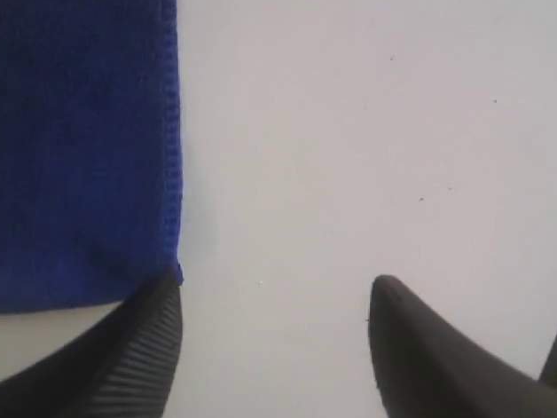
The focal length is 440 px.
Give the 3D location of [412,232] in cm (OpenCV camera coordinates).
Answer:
(6.8, 1.2, 22.3)

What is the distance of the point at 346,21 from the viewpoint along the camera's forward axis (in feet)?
0.59

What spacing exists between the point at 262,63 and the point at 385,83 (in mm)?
56

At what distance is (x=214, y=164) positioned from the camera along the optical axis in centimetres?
18.5

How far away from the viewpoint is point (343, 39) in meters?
0.18

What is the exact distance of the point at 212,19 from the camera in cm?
16.6

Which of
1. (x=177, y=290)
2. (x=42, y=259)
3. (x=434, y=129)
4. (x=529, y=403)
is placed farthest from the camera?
(x=434, y=129)

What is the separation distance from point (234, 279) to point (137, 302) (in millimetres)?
110

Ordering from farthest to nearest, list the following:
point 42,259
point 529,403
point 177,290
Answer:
point 42,259
point 177,290
point 529,403

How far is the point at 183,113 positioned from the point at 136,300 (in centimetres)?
9.7

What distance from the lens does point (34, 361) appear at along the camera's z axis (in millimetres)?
195

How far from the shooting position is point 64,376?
70 mm

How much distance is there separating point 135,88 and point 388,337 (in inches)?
4.51

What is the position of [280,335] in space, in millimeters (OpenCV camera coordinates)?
(1, 63, 223)

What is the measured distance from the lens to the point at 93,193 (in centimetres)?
16.0

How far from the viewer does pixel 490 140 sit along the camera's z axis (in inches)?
8.51

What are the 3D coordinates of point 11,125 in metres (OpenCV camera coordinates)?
(-0.090, -0.028, 0.147)

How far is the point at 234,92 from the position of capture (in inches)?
6.97

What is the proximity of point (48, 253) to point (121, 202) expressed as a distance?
3.2 cm

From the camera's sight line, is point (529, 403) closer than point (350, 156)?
Yes

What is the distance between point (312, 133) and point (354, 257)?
2.65 inches

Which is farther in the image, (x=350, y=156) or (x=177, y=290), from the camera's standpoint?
(x=350, y=156)

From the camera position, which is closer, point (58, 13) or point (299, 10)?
point (58, 13)
